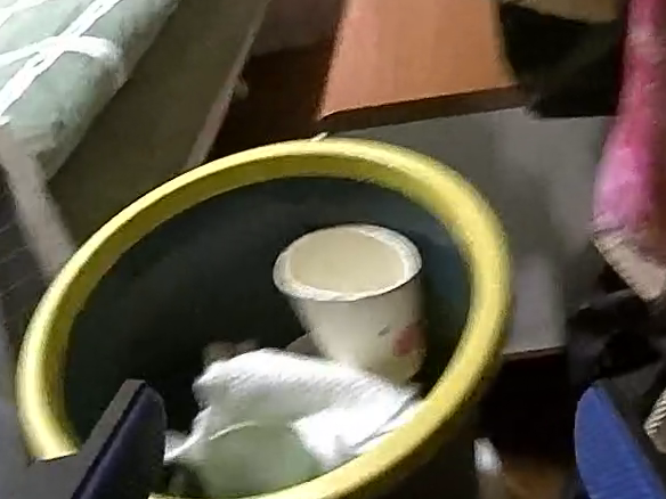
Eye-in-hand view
Query: What horizontal direction, left or right, takes the cup to the yellow-rimmed blue bin @ (200, 270) in this picture?
Result: Left.
Query: Is the cup slimmer than 4 in?
Result: Yes.
